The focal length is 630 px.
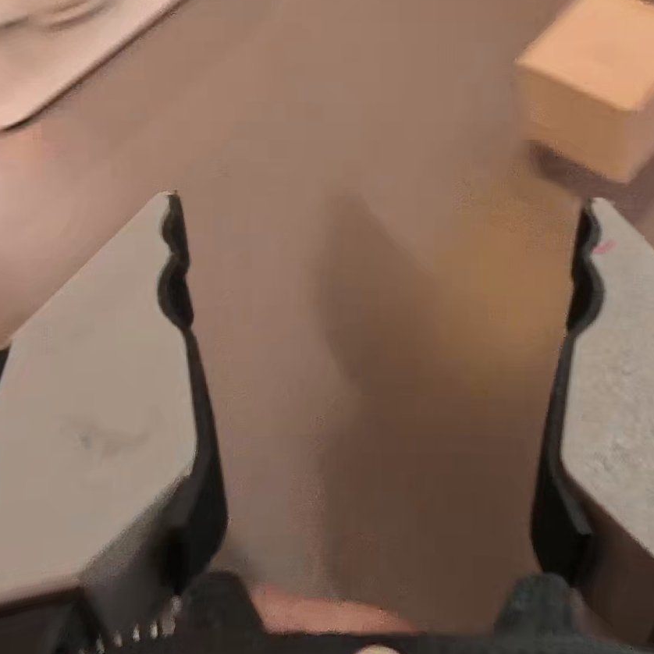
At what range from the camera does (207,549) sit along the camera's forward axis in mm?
82

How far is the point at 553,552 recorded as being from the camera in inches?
3.02

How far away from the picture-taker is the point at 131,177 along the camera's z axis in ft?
1.172

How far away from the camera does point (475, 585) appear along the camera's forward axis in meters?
0.228

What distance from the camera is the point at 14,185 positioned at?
0.385 metres

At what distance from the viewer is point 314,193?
1.024 feet

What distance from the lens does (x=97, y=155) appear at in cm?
37.2
